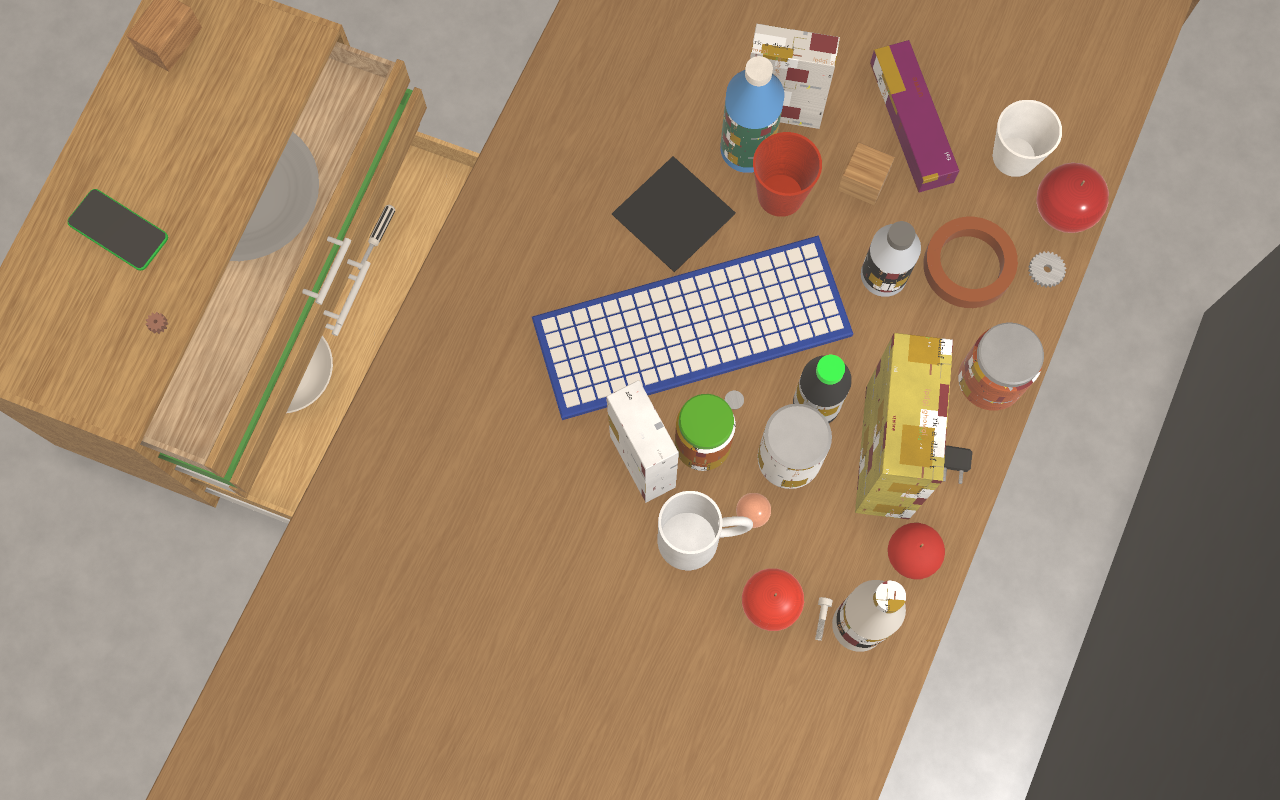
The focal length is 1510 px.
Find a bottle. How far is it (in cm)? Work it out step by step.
Location: (869, 615)
Endpoints: (853, 591), (887, 636)
Apparent span = sqrt((887 - 853)**2 + (636 - 591)**2) = 56 px
Actual span ~ 5.7 cm
Depth = focal length * actual span / apparent span = 1510 * 5.7 / 56 = 153.7 cm
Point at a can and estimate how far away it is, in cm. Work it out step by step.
Location: (794, 446)
Endpoints: (764, 431), (823, 460)
Apparent span = sqrt((823 - 764)**2 + (460 - 431)**2) = 66 px
Actual span ~ 7.1 cm
Depth = focal length * actual span / apparent span = 1510 * 7.1 / 66 = 162.4 cm
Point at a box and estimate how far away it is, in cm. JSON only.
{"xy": [799, 69], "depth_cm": 172.6}
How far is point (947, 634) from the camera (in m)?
2.59
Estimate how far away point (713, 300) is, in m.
1.78
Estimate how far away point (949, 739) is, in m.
2.54
